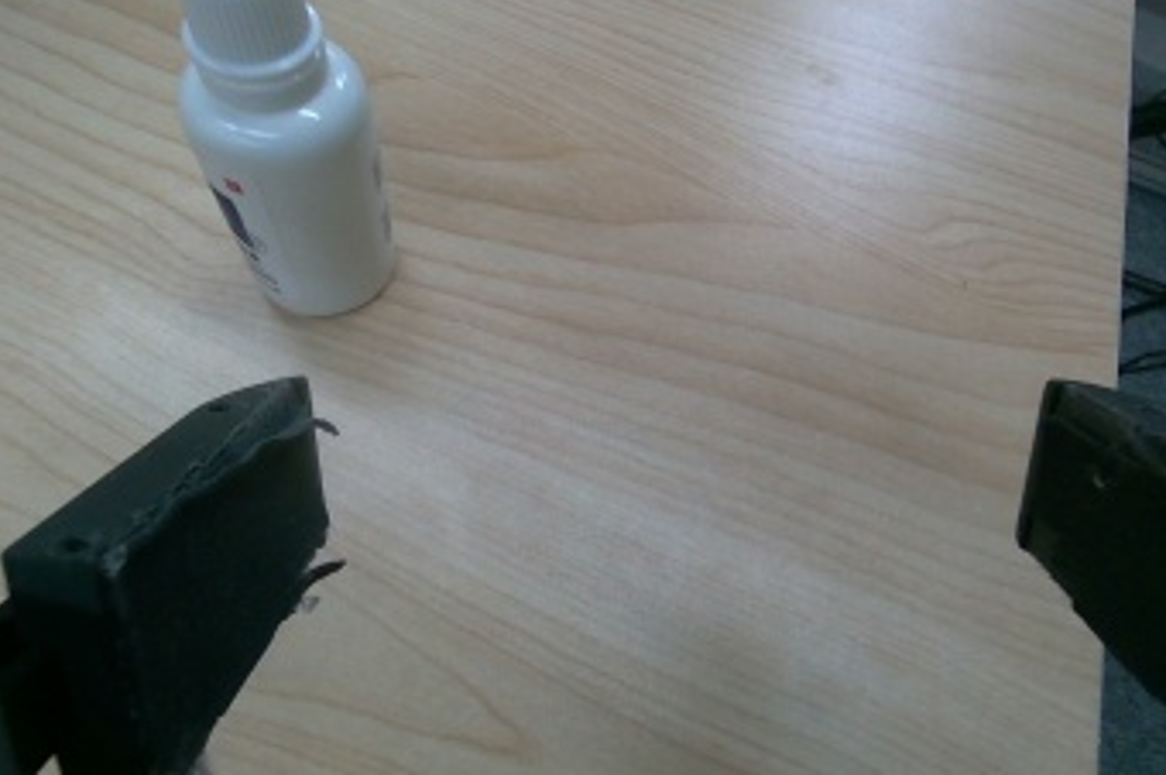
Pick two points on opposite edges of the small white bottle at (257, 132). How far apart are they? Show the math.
Actual size ~ 2.9 cm
Edge pixels: (192, 143), (372, 113)
Apparent size = sqrt((372 - 192)**2 + (143 - 113)**2) = 182 px
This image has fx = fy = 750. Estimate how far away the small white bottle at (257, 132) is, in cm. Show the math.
Depth = focal length * actual size / apparent size = 750 * 2.9 / 182 = 12.0 cm
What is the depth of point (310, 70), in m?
0.116
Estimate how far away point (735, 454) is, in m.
0.158
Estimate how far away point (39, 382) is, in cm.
14.5
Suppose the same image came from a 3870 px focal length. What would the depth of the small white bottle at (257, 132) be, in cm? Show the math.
Depth = focal length * actual size / apparent size = 3870 * 2.9 / 182 = 61.7 cm
